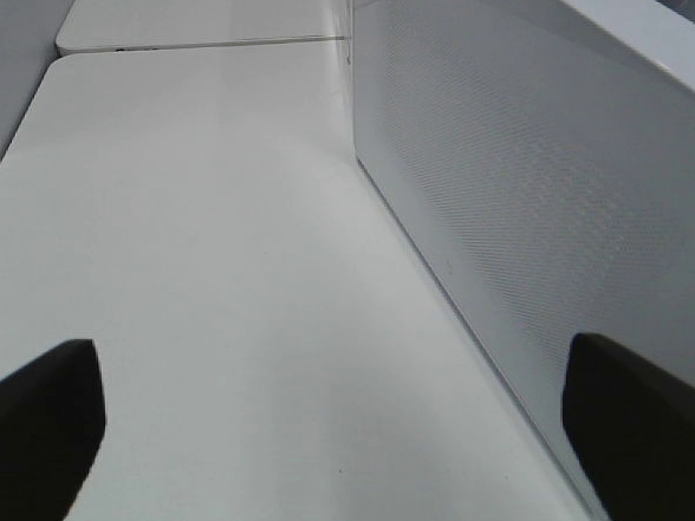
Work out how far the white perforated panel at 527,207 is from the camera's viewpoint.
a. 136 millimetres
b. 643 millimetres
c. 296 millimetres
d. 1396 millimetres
c. 296 millimetres
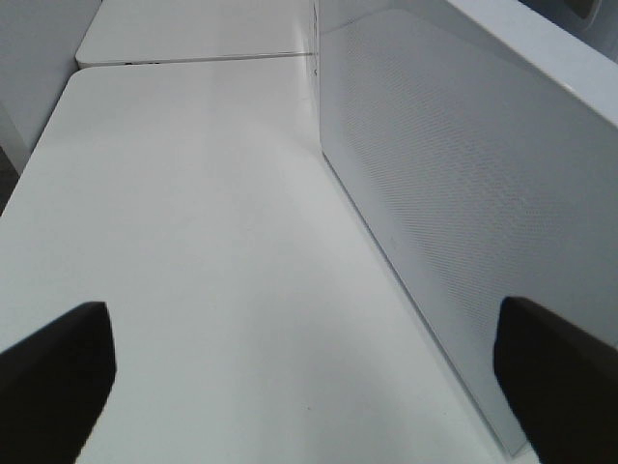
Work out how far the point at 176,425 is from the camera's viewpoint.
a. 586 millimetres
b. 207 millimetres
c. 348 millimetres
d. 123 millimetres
c. 348 millimetres
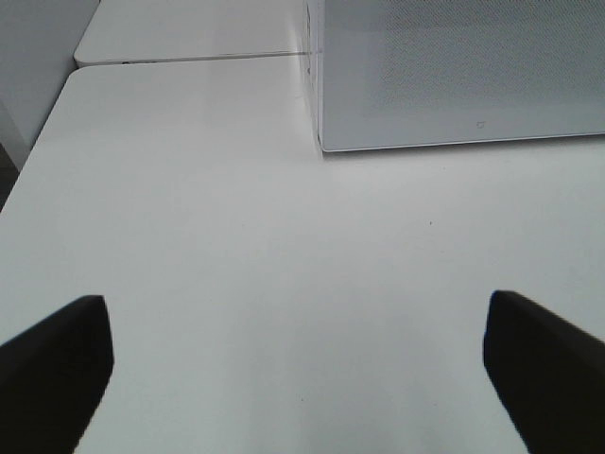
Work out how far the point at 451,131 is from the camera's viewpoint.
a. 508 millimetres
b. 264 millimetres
a. 508 millimetres
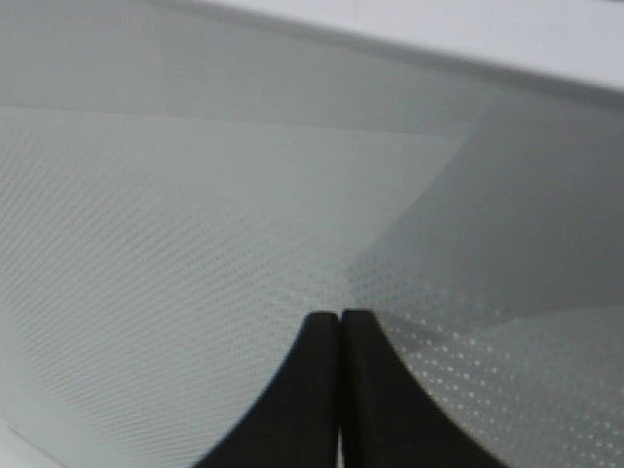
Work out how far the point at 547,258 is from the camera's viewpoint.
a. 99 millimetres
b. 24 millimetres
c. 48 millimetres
a. 99 millimetres
